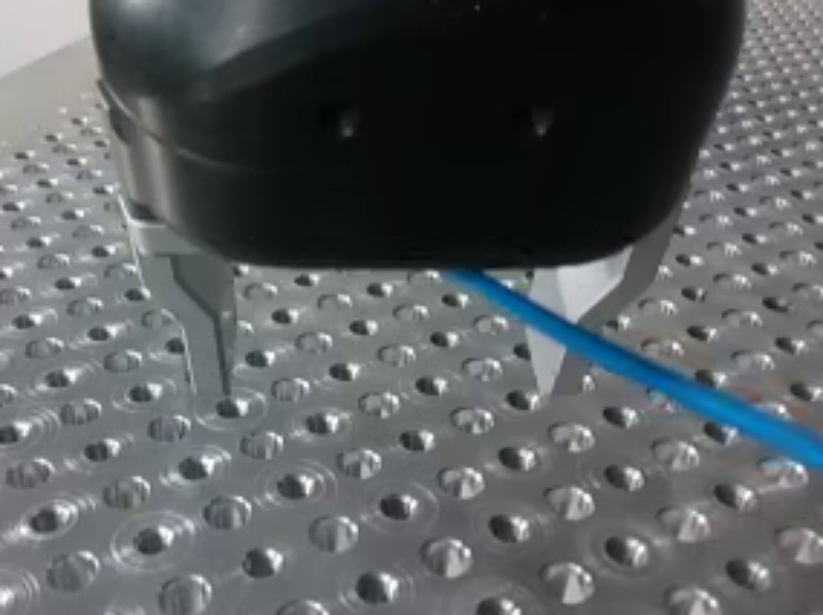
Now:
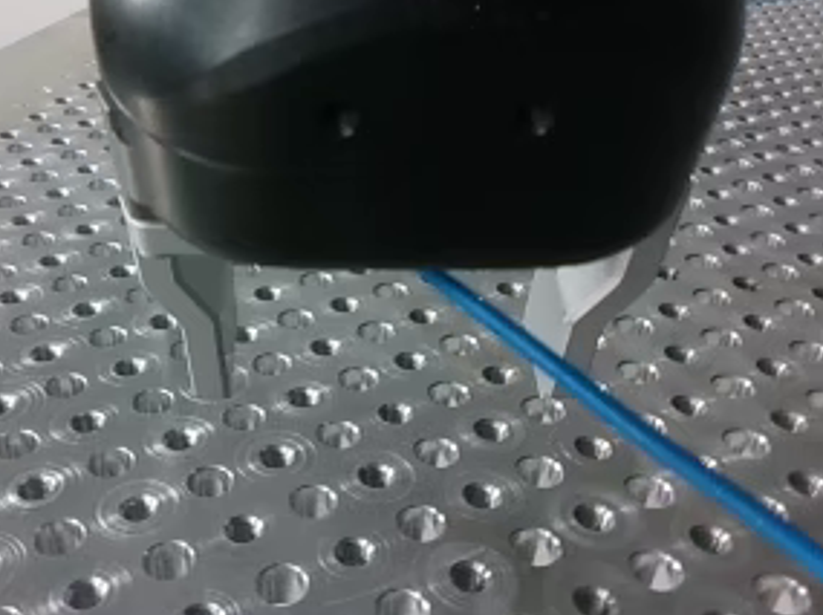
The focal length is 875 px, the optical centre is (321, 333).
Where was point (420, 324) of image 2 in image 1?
[441, 348]
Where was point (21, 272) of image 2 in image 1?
[36, 296]
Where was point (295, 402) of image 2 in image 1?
[314, 429]
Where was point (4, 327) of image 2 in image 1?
[18, 352]
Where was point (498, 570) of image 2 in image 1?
[527, 608]
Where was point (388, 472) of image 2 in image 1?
[411, 503]
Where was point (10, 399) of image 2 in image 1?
[23, 427]
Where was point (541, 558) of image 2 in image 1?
[572, 596]
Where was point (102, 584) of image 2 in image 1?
out of view
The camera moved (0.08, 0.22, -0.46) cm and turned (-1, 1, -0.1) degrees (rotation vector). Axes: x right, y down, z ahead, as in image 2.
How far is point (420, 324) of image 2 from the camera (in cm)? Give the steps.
Same point in image 1: (441, 348)
Lens distortion: small
Without the rotation = (441, 348) rotated by (1, -1, 0.1) degrees = (425, 333)
Parallax in y = 333 − 324 = 9 px, too small to triangulate
Depth by eye ≈ 21.3 cm
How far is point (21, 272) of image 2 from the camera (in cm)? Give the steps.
Same point in image 1: (36, 296)
Lens distortion: small
Without the rotation = (36, 296) rotated by (1, -1, 0.1) degrees = (19, 280)
Parallax in y = 280 − 272 = 8 px, too small to triangulate
Depth by eye ≈ 22.9 cm
